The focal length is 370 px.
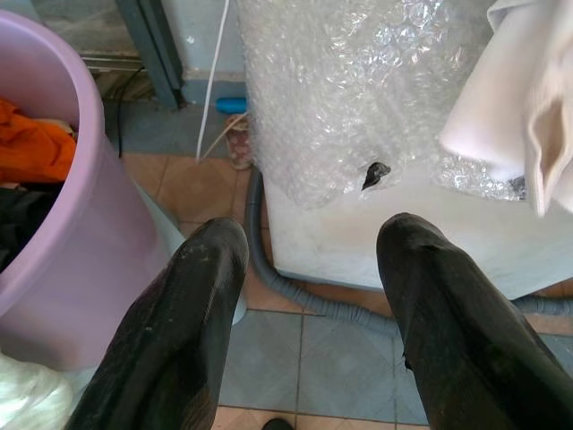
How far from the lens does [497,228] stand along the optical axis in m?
0.416

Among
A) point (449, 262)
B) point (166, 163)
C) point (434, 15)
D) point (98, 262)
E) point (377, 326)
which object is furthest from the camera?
point (166, 163)

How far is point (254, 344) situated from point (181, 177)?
44.2cm

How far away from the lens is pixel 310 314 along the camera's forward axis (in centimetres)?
80.2

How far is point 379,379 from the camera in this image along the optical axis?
0.751 meters

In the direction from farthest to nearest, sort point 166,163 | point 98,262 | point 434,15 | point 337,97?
point 166,163, point 98,262, point 337,97, point 434,15

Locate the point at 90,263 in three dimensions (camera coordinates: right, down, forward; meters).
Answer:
(-0.156, 0.038, 0.284)

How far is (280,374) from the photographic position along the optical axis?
2.475 ft

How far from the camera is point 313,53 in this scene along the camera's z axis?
0.219 m

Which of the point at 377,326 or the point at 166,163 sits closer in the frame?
the point at 377,326

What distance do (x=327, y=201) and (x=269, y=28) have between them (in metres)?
0.154

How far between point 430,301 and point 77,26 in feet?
4.517

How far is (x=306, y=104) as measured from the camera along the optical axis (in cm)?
25.3

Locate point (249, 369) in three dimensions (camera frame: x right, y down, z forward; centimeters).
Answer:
(-8.4, 32.0, 75.8)

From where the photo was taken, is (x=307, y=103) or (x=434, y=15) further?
(x=307, y=103)

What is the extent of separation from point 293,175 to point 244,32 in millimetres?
120

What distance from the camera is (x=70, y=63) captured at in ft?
0.943

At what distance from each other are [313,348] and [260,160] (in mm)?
558

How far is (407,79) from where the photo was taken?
213 millimetres

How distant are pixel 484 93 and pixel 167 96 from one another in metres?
0.924

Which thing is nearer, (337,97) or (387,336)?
(337,97)

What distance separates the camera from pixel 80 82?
0.917 ft

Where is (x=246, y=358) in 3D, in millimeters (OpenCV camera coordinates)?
(-91, 301, 767)
